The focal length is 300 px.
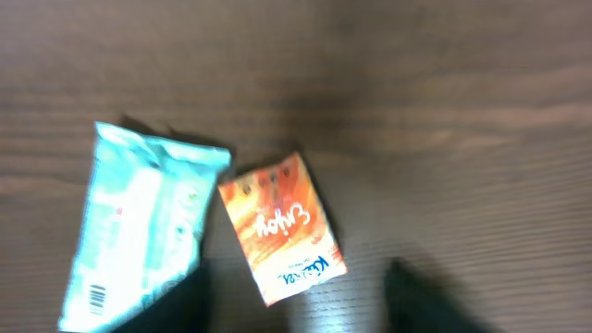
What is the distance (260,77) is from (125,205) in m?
0.12

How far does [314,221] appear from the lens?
0.544 ft

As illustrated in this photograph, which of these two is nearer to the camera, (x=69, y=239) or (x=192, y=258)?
(x=192, y=258)

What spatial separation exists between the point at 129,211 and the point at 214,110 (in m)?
0.08

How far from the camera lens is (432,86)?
20.3 cm

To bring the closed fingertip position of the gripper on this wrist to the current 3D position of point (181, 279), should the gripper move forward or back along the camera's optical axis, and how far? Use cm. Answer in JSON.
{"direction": "back", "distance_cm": 2.0}

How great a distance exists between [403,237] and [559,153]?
11.7cm

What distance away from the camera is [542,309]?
0.617ft

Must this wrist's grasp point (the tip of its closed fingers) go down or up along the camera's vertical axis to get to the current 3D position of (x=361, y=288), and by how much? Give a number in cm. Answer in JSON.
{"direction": "down", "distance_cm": 4.5}

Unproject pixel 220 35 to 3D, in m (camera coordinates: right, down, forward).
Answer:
(-0.055, -0.093, 0.213)

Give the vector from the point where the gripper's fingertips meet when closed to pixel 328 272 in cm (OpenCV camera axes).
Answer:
(1.8, 2.5, 7.2)

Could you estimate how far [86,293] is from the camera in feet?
0.60

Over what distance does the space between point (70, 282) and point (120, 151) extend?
10.0cm

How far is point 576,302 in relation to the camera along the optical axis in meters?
0.19

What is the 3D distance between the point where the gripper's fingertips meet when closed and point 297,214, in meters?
0.07

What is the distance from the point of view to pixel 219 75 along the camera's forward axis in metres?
0.21

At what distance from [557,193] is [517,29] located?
0.375 ft

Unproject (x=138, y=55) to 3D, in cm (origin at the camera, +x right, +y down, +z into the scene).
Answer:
(-11.5, -8.0, 21.4)

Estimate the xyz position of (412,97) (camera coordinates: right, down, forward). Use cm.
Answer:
(7.7, -4.7, 20.3)

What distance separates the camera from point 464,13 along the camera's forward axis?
207mm

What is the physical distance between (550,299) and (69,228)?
32.1 centimetres

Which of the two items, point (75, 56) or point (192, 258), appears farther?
point (75, 56)

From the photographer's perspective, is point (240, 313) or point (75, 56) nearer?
point (240, 313)

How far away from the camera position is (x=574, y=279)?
0.19 metres

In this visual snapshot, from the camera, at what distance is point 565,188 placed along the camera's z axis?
19.4cm
